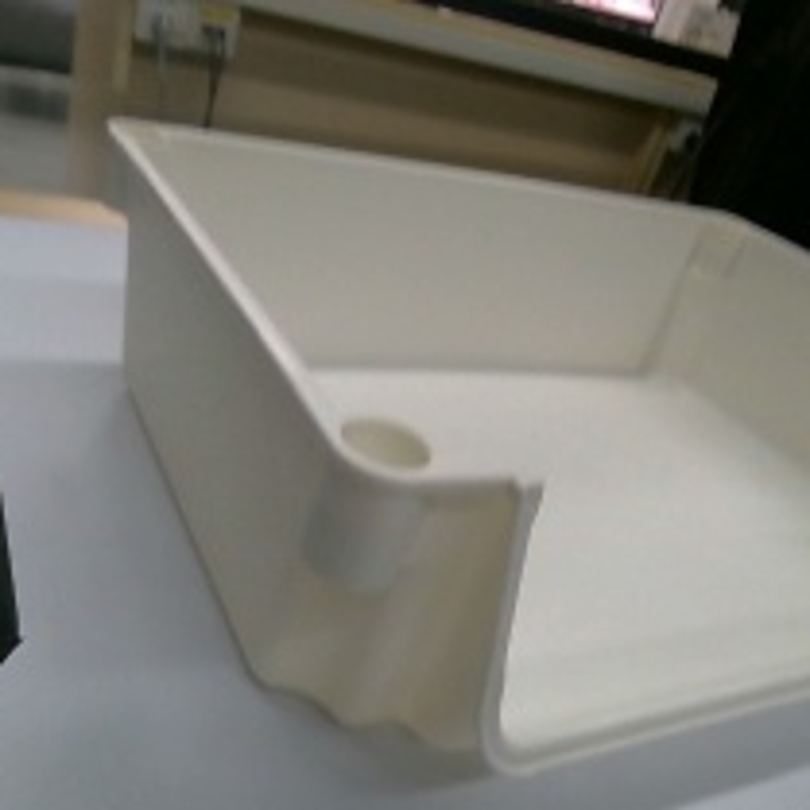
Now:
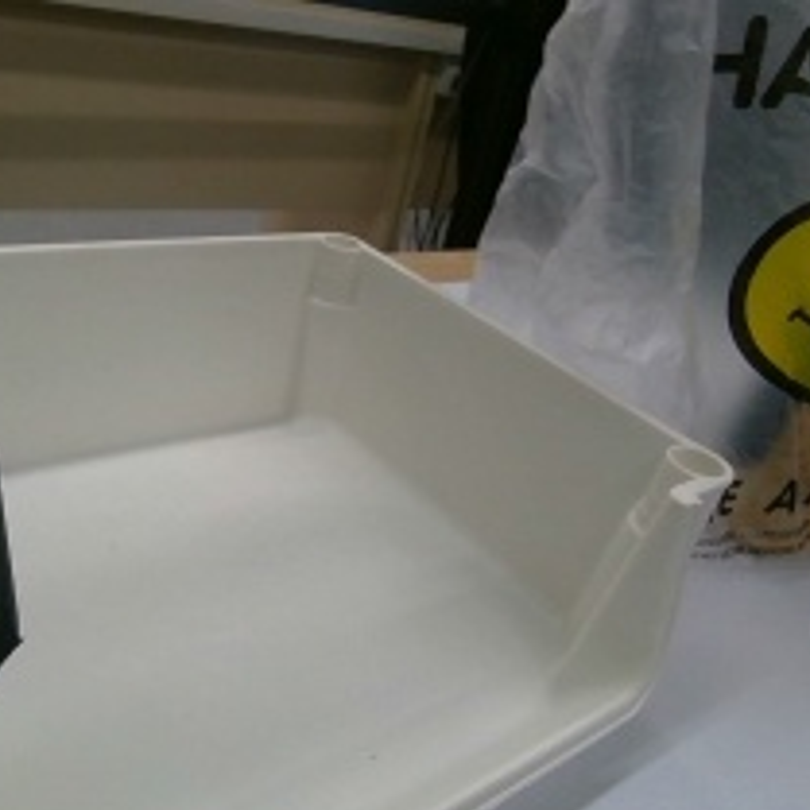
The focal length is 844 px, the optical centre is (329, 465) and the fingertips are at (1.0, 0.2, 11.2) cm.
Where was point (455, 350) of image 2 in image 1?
out of view
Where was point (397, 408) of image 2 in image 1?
[762, 376]
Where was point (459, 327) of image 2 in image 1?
out of view
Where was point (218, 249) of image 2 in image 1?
[603, 209]
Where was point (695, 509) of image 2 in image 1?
out of view
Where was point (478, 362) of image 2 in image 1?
out of view
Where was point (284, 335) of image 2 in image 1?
[655, 298]
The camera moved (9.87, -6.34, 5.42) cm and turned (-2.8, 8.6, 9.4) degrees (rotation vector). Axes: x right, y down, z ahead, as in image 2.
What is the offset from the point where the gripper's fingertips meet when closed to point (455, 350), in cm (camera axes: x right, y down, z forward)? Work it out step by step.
Same point in image 1: out of view, so can't triangulate
Depth ≈ 31.3 cm
Right of the camera = (x − centre x) × depth ÷ focal length = (455 − 329) × 31.3 ÷ 844 = 4.7 cm
Down from the camera = (y − centre y) × depth ÷ focal length = (350 − 465) × 31.3 ÷ 844 = -4.3 cm
From the fingertips = (right, down, depth) − fingertips = (4.7, -4.3, 31.3) − (1.0, 0.2, 11.2) = (3.7, -4.5, 20.1) cm
Between the fingers? no
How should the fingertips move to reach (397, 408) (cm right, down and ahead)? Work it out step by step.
Same point in image 1: (762, 376)
Lens distortion: small
Corrected for the turn = (762, 376) rotated by (2.8, -8.6, -9.4) degrees = (594, 285)
Disparity in x = 594 − 397 = 197 px
Pixels from centre = 594 − 329 = 265 px
Depth = (focal length × move right − pixels from centre × move ahead) ÷ disparity = (844 × 9.87 − 265 × 5.42) ÷ 197 = (8330.28 − 1436.3) ÷ 197 = 6893.98 ÷ 197 = 35.0 cm
Right of the camera = (x − centre x) × depth ÷ focal length = (397 − 329) × 35.0 ÷ 844 = 2.8 cm
Down from the camera = (y − centre y) × depth ÷ focal length = (408 − 465) × 35.0 ÷ 844 = -2.4 cm
From the fingertips = (right, down, depth) − fingertips = (2.8, -2.4, 35.0) − (1.0, 0.2, 11.2) = (1.8, -2.6, 23.8) cm
Between the fingers? no
